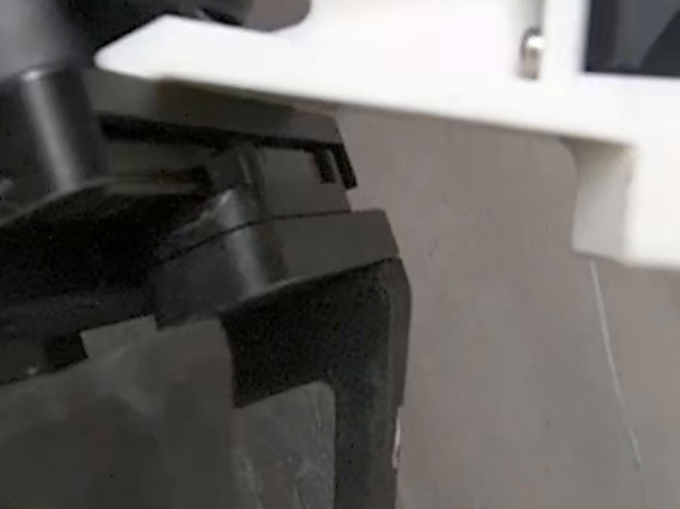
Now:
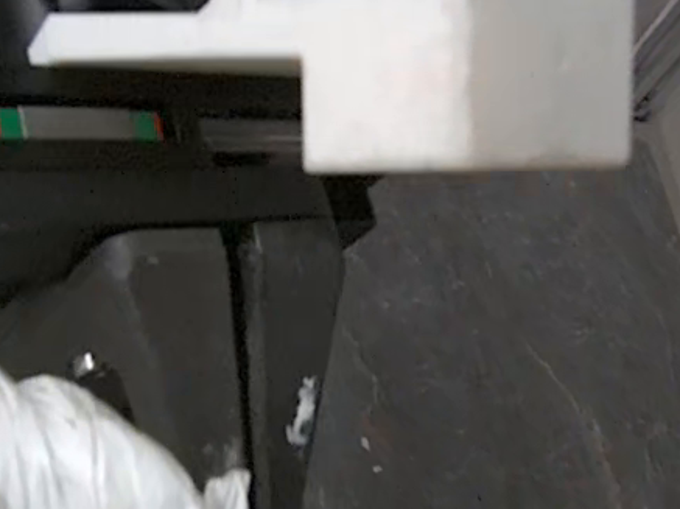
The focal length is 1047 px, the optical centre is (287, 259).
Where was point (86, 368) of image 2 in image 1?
moved
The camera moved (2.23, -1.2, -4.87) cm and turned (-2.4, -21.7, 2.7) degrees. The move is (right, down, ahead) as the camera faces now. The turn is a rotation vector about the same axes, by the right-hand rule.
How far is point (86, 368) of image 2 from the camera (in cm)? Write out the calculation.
In image 1: it moved, so can't triangulate
Estimated depth ≈ 17.3 cm
